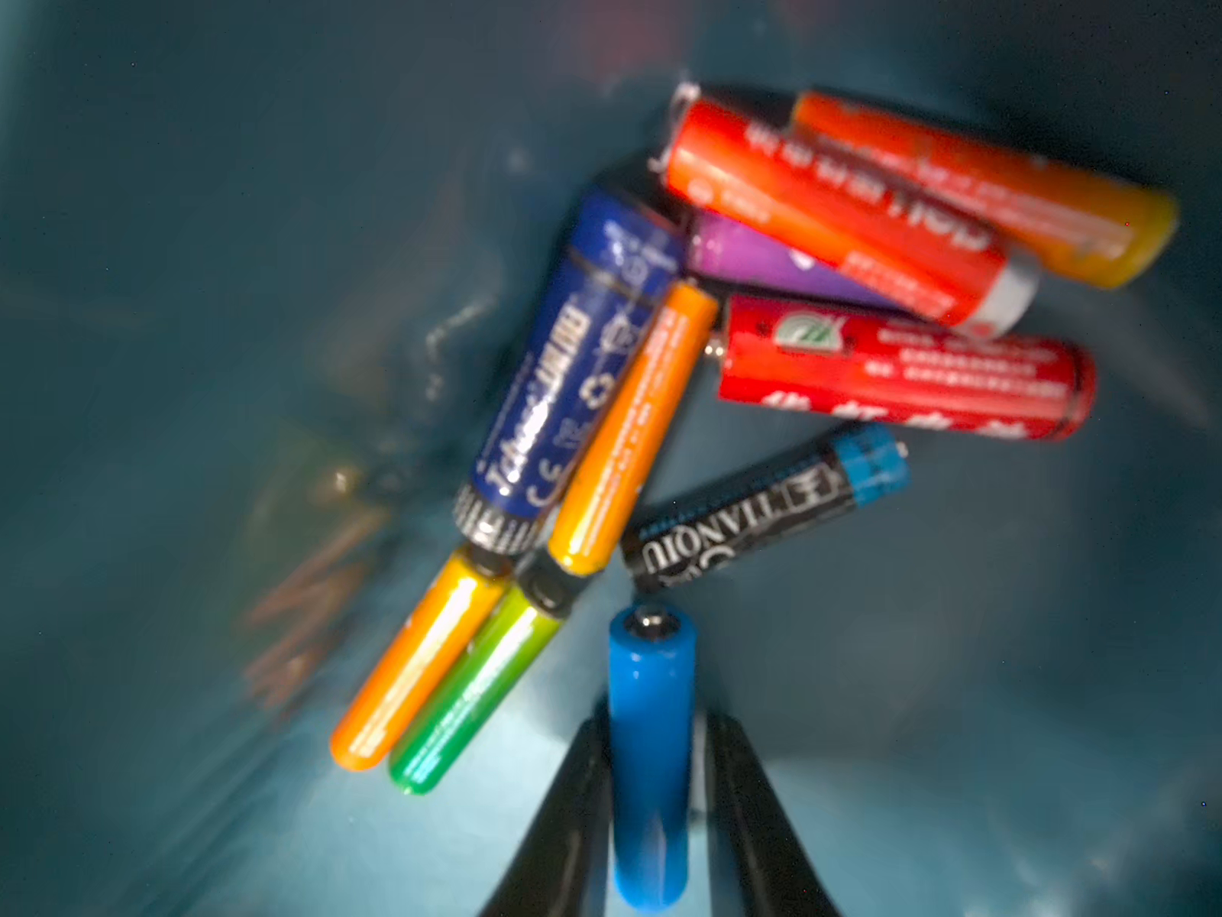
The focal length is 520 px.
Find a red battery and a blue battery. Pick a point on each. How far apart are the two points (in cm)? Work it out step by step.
Red battery: pixel (820, 358), depth ≈ 6.7 cm
Blue battery: pixel (616, 272), depth ≈ 6.2 cm
Offset in the image plane ≈ 2.8 cm
Depth offset = 6.7 - 6.2 = 0.5 cm
Total distance = √(offset in the image plane² + depth offset²) = √(2.8² + 0.5²) = 2.8 cm
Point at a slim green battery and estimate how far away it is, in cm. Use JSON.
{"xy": [509, 641], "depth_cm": 8.2}
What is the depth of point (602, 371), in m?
0.067
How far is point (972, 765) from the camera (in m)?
0.094
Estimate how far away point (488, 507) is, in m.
0.074
